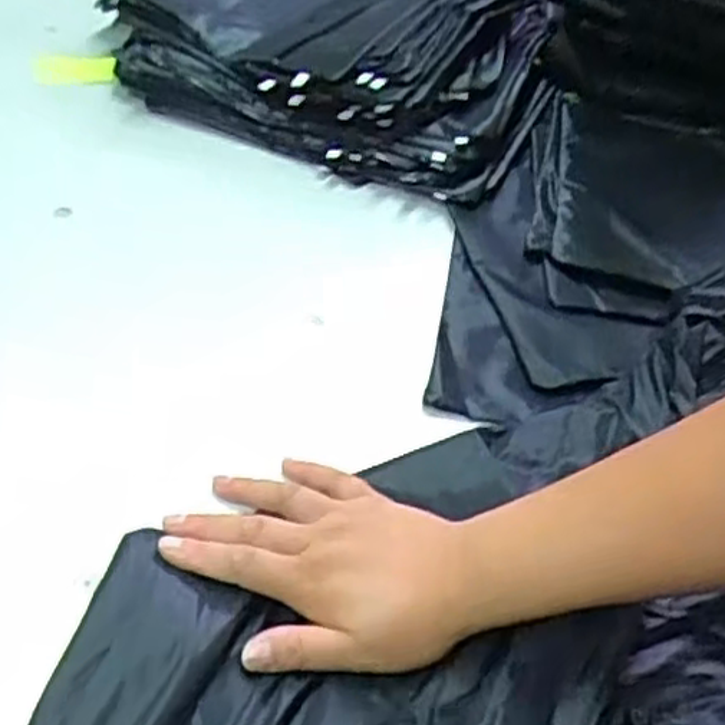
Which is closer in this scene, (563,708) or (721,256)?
(563,708)

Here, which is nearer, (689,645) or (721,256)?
(689,645)

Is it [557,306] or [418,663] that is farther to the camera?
[557,306]

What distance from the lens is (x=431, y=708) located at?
0.430 m

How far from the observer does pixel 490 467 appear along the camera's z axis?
21.10 inches

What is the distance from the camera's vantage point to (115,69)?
2.581ft

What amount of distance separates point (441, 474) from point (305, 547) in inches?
4.13

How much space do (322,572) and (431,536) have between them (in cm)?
5.8

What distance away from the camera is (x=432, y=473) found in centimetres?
53.2

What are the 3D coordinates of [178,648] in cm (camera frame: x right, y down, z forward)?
(-8.4, 13.1, 41.8)

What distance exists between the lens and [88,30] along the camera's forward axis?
0.854 meters

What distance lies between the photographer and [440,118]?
32.09 inches

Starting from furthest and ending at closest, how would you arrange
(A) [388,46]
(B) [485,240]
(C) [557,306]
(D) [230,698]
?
(A) [388,46] > (B) [485,240] > (C) [557,306] > (D) [230,698]

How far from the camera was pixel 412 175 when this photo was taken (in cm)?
77.3

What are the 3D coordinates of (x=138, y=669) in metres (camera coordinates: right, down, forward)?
(-0.099, 0.135, 0.401)

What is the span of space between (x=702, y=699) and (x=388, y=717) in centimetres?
15.4

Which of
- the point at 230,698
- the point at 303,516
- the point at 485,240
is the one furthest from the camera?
the point at 485,240

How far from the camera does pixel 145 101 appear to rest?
78.5 cm

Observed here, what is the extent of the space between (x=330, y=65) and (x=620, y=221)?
29.5cm

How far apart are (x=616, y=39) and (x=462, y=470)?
705 millimetres

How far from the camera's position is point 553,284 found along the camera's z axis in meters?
0.696

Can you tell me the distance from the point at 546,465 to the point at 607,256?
0.891 ft

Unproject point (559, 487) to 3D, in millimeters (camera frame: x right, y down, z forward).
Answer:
(96, 61, 450)
